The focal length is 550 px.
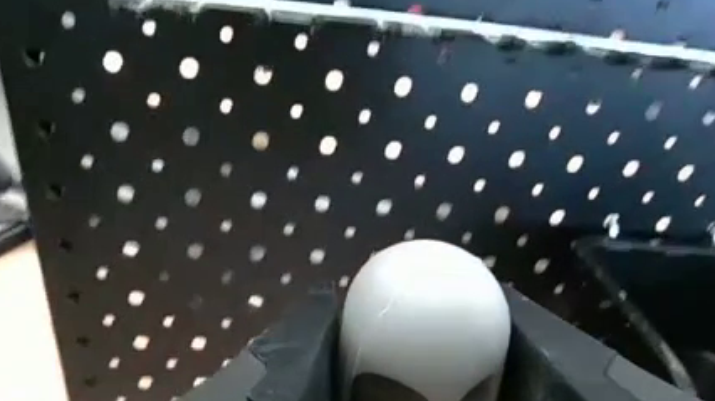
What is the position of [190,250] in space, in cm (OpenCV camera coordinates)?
(-6.9, 2.1, 22.6)

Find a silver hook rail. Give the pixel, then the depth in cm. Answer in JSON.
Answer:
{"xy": [428, 22], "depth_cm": 18.8}

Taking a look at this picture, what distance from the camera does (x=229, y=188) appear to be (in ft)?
0.698

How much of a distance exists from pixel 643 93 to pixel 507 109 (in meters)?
0.055

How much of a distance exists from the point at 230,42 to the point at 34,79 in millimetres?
67

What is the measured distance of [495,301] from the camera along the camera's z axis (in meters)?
0.084

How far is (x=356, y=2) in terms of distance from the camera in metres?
0.183

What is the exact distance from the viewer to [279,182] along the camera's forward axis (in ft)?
0.701

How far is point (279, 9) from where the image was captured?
18.2 centimetres

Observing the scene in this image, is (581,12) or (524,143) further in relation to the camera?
(524,143)

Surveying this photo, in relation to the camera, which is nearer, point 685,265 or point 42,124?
point 42,124

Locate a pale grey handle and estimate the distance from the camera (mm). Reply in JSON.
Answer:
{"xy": [420, 326], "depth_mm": 79}

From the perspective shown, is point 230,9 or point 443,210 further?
point 443,210

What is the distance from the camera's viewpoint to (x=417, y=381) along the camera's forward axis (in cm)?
8.0

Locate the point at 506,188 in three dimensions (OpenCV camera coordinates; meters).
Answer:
(0.062, -0.005, 0.227)

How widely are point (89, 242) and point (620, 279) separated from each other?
22.0 centimetres

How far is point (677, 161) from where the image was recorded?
0.749 feet

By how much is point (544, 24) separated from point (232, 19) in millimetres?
109

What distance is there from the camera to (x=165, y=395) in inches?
10.32
